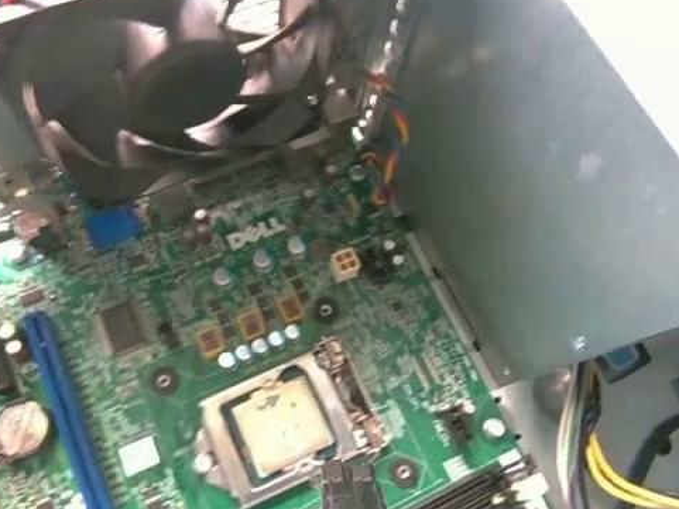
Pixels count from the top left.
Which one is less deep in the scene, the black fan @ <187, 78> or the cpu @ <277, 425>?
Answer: The black fan.
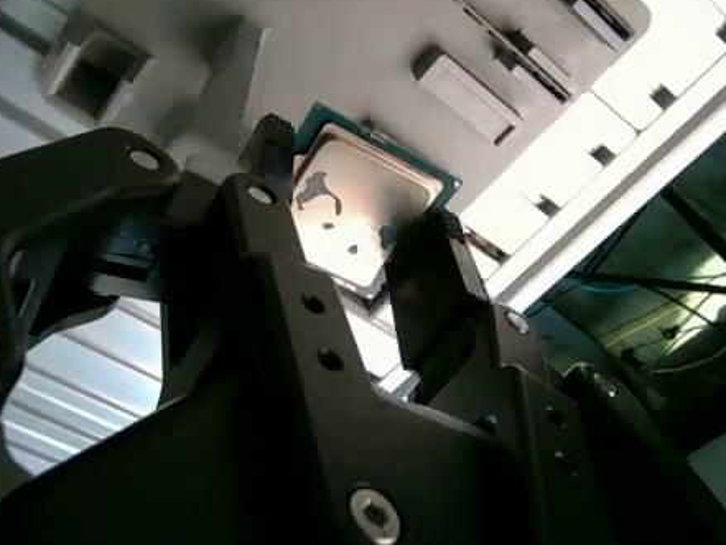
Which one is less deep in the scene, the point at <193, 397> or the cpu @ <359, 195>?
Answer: The point at <193, 397>.
